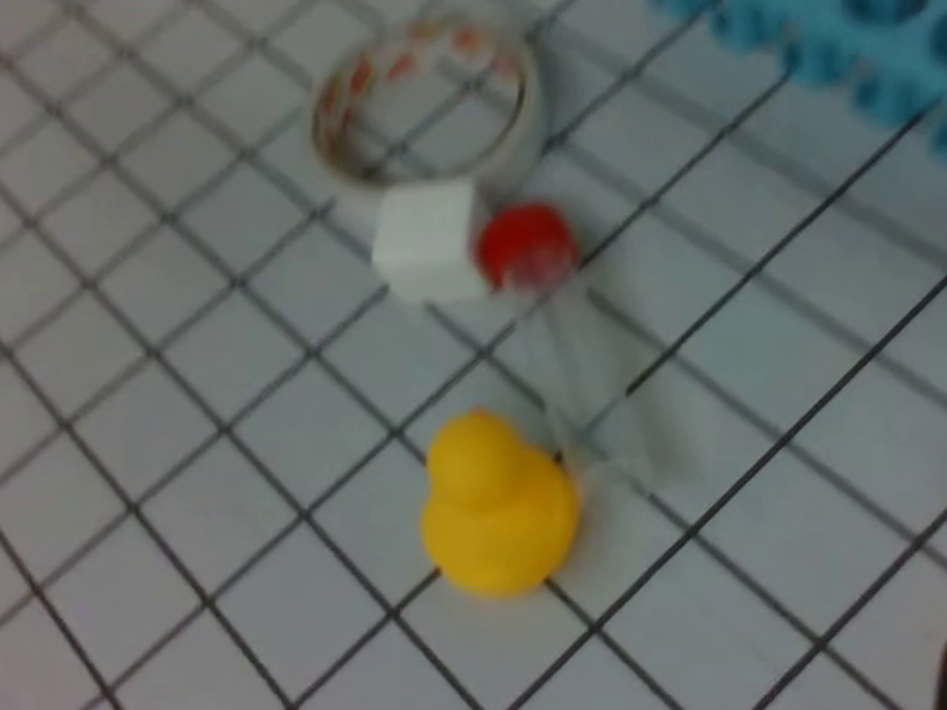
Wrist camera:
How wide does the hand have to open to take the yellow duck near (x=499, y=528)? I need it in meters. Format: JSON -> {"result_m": 0.048}
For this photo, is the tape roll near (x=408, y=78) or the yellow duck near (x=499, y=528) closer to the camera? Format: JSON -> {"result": "yellow duck"}
